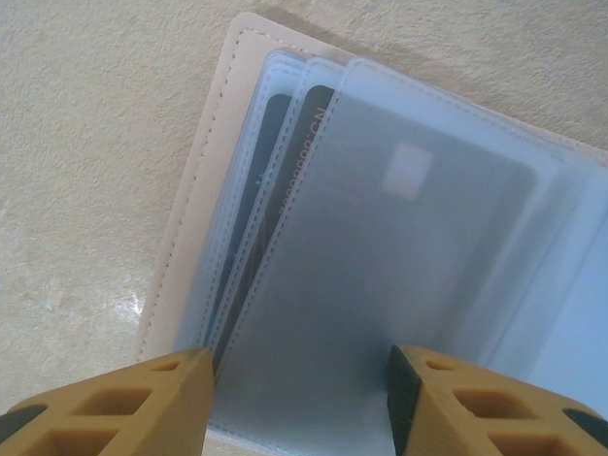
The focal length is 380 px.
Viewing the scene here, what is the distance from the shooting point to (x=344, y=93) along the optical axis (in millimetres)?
84

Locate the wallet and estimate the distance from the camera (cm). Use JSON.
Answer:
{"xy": [200, 190], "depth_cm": 10.0}

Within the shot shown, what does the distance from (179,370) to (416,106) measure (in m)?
0.075

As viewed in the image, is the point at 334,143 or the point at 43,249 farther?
the point at 43,249

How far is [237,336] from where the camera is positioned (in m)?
0.099

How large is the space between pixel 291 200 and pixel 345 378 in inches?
1.93

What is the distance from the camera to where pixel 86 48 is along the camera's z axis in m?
0.098

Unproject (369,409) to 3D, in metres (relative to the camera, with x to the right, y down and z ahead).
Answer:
(0.018, 0.049, 0.102)

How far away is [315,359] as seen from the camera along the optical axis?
99 mm

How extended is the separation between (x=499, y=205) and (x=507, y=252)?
0.012 metres

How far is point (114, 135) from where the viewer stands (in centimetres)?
10.1

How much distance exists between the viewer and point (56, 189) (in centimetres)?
10.4

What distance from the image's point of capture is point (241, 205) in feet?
0.306

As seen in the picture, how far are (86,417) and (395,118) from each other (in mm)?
81

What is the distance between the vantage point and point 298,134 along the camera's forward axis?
87 mm

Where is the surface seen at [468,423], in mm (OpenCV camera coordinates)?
(26, 31, 60)
